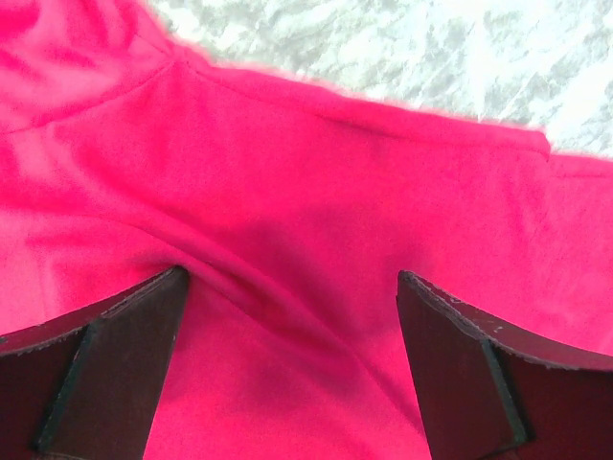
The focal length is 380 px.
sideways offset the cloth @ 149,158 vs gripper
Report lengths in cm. Left: 5 cm
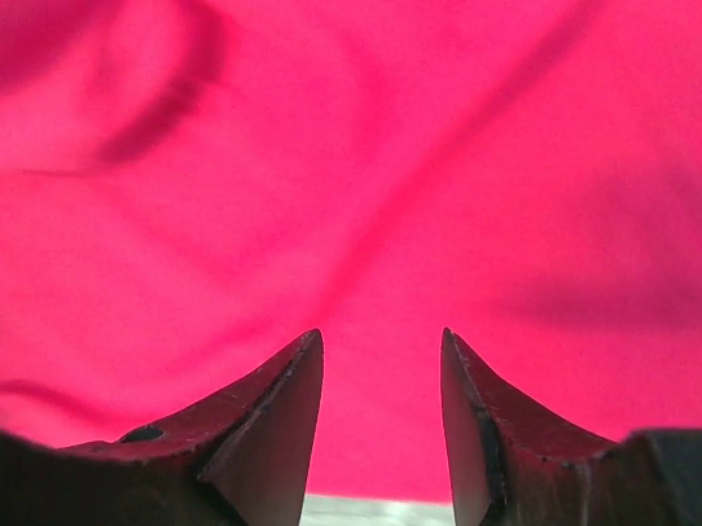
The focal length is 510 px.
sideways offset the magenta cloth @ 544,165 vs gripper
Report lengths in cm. Right: 6 cm
